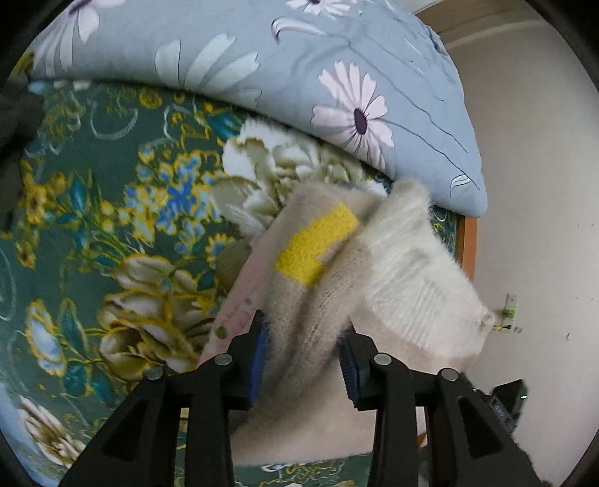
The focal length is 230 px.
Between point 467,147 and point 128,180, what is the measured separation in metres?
0.616

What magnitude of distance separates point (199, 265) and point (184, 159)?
113 millimetres

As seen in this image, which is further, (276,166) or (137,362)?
(276,166)

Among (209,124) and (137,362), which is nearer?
(137,362)

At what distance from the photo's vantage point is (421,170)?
335mm

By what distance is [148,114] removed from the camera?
0.180m

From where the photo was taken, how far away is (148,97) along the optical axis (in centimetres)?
17.7

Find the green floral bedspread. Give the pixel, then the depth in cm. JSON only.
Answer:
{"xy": [112, 210], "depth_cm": 17.1}

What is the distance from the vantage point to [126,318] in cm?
17.7

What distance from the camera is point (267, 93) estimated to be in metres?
0.207

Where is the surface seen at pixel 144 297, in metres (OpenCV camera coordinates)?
(-0.152, 0.040, 0.188)

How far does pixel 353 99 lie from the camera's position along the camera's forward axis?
0.805 feet

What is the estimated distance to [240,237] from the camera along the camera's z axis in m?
0.235

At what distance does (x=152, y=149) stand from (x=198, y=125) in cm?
5.8

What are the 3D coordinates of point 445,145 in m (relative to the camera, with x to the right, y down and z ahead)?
(0.292, -0.220, 0.349)

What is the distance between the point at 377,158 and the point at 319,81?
0.454 feet

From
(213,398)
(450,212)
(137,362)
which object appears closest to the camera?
(213,398)

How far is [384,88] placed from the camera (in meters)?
0.268

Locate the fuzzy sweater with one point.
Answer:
[374,270]
